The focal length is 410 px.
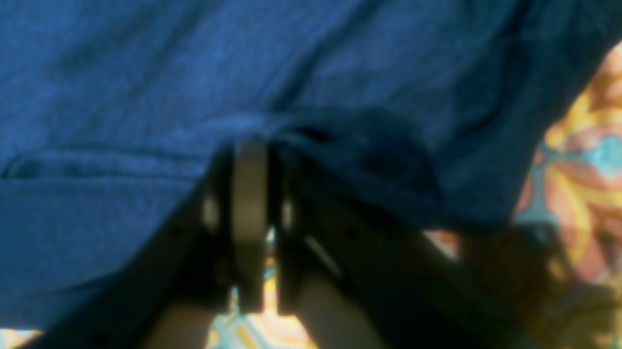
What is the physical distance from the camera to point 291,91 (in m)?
0.164

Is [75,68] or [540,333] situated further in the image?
[75,68]

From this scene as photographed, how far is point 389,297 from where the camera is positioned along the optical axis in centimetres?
6.6

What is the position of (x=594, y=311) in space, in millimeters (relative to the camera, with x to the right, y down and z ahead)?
(94, 46, 146)

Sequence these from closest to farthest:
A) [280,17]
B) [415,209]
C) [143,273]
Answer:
[143,273], [415,209], [280,17]

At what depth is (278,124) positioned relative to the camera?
0.527 feet

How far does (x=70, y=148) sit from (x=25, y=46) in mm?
73

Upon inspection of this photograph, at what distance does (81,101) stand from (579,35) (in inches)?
7.99

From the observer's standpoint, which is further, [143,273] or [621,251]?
[621,251]

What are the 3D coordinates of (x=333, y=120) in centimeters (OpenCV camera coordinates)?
(0.8, -2.0, 15.7)

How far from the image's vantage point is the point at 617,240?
5.78 inches

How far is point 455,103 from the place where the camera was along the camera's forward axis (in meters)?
0.158

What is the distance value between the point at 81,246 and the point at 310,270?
135 mm

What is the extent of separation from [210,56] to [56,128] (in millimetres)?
82

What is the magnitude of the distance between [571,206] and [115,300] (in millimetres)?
150

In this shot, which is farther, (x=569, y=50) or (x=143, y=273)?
(x=569, y=50)

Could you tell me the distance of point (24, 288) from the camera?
17.2 cm

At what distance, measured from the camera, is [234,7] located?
0.605 feet

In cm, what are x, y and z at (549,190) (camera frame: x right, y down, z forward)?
(8.2, 0.6, 15.2)

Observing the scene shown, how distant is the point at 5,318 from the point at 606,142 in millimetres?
258

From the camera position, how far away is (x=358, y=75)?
163mm

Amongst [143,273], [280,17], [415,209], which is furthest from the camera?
[280,17]

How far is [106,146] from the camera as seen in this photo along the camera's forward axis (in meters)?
0.175
